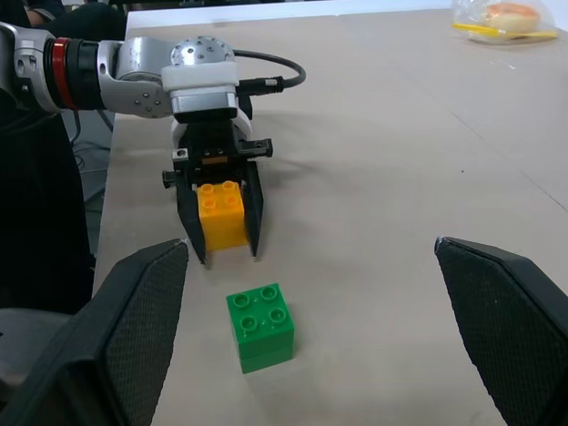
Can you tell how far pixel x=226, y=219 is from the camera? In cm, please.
about 24.7 centimeters

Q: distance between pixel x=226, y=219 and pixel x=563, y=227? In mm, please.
about 262 millimeters

